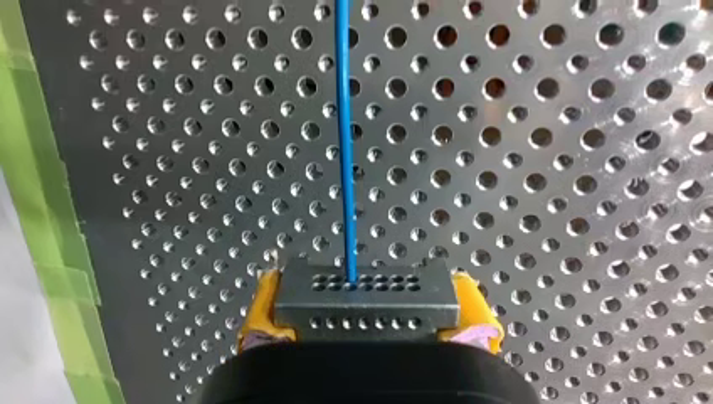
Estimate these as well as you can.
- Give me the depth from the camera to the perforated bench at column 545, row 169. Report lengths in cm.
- Close to 21.8 cm.
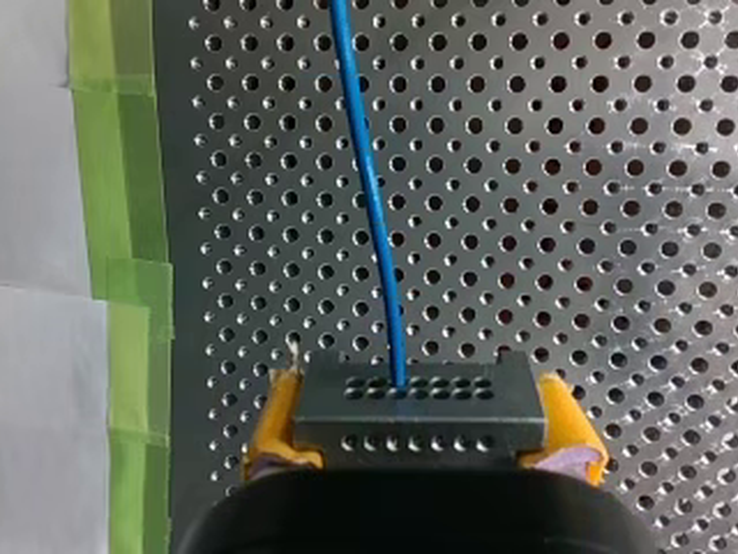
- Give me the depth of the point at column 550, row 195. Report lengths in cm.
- Close to 35.4 cm.
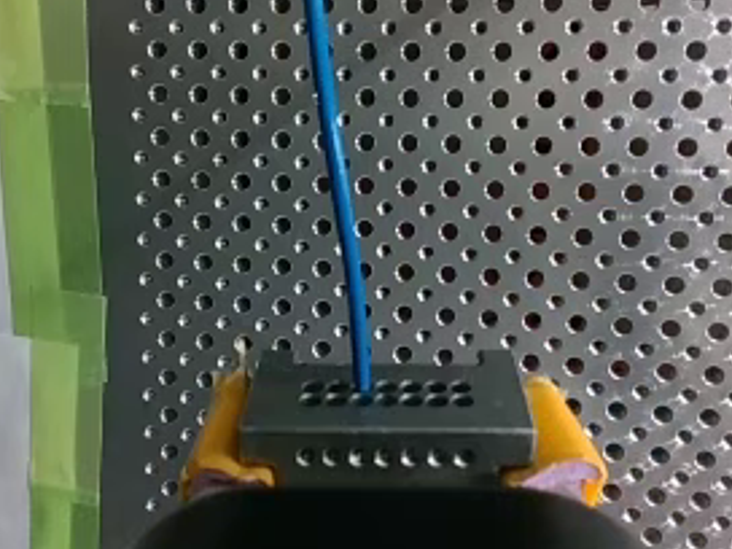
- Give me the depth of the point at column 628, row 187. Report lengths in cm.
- Close to 35.6 cm.
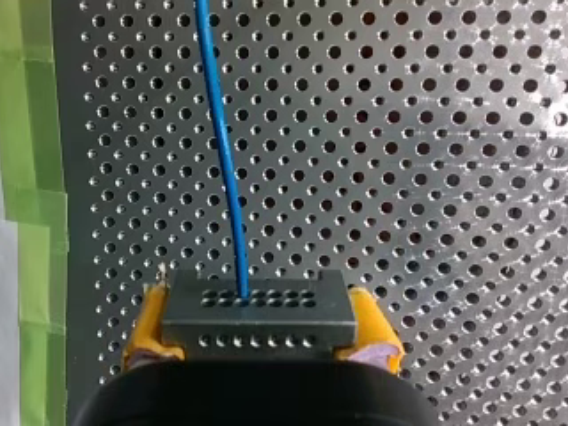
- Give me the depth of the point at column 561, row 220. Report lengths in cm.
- Close to 35.7 cm.
